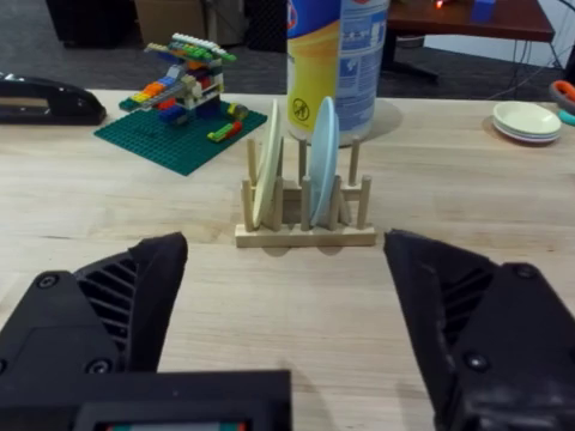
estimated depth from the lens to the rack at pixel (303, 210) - 0.391 meters
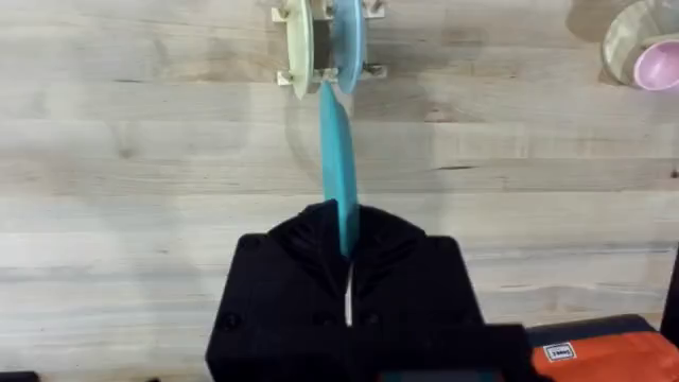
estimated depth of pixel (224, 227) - 0.496 meters
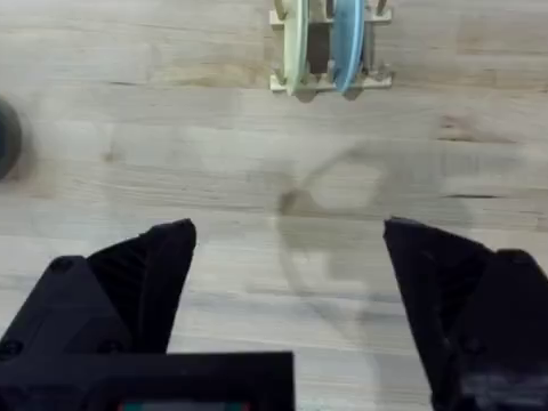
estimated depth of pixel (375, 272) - 0.456 meters
